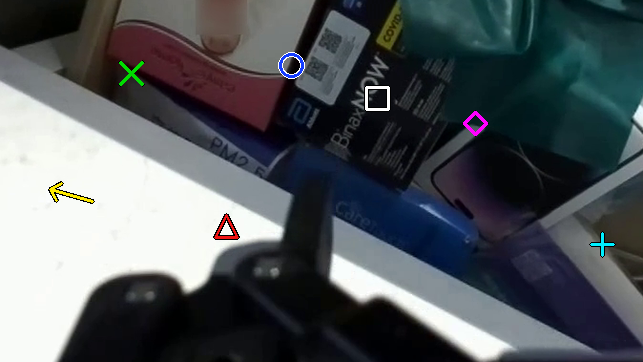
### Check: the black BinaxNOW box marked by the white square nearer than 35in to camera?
Yes.

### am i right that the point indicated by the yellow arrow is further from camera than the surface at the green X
No.

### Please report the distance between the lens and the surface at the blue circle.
Depth: 20.0in.

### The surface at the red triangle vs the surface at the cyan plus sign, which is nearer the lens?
The surface at the red triangle is closer to the camera.

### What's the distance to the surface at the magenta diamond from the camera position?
Roughly 19.0in.

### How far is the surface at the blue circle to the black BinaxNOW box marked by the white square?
Just about 2.7in.

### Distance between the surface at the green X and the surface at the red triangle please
Roughly 7.9in.

